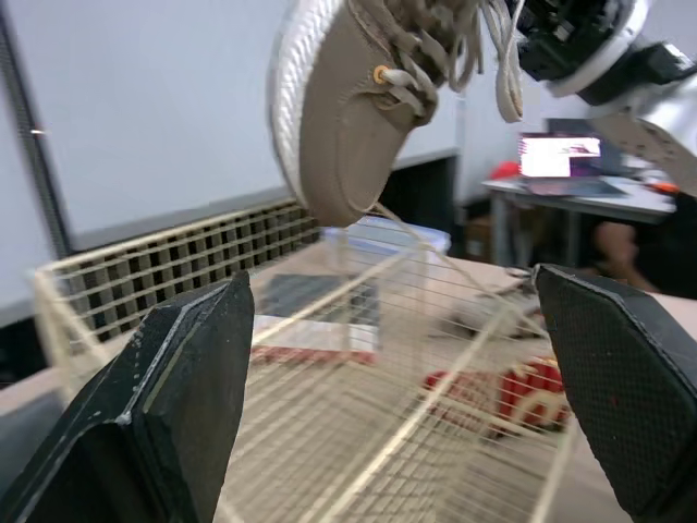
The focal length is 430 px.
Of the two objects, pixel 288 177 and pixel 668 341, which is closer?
pixel 668 341

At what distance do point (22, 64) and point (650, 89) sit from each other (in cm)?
75.7

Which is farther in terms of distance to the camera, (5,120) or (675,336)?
(5,120)

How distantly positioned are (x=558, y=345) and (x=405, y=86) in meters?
0.179

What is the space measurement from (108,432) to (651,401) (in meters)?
0.076

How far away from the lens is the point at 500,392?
38.5cm

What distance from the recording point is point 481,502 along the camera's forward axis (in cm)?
31.8

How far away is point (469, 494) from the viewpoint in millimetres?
328

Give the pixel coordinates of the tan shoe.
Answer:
(350, 108)

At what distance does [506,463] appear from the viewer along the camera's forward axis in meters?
0.353

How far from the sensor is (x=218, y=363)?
0.245 ft

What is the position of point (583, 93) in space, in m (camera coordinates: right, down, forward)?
(0.159, -0.115, 0.292)

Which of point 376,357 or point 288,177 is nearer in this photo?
point 288,177

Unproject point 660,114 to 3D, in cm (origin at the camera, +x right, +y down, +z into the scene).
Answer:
(19.3, -9.1, 26.5)

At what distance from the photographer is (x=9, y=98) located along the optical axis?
23.30 inches

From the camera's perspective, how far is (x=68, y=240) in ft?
2.225

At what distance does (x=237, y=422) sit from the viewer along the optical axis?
0.284 ft

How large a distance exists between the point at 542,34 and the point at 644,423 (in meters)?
0.272
